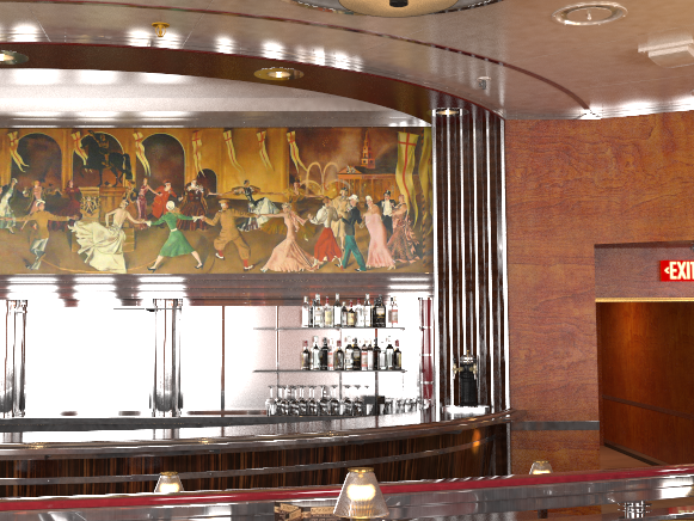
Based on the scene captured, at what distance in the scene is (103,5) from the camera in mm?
6155

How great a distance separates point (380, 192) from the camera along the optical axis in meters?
9.55

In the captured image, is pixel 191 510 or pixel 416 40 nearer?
pixel 191 510

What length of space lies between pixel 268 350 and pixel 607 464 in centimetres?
603

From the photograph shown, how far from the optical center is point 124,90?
921 centimetres

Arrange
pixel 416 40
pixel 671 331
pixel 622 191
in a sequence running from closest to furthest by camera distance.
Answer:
pixel 416 40, pixel 622 191, pixel 671 331

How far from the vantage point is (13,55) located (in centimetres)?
703

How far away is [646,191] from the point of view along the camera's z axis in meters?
9.08

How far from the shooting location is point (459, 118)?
920 cm

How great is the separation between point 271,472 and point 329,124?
145 inches

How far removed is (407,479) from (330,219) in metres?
2.75

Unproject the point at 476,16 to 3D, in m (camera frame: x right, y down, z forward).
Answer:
(0.79, -1.49, 6.42)

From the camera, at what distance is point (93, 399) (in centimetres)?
960

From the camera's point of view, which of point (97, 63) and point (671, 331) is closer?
point (97, 63)

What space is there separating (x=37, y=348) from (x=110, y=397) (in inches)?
31.5

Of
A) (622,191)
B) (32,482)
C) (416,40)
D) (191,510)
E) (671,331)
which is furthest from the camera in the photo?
(671,331)

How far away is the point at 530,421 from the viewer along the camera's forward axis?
30.0 ft

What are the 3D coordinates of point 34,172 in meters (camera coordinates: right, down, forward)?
(-2.82, -0.79, 9.53)

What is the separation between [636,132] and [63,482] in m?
5.57

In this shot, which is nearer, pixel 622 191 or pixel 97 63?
pixel 97 63

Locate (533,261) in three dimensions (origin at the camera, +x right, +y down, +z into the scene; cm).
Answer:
(162, 0, 924)

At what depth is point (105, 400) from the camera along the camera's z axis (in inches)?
378

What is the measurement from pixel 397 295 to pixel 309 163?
1.43m
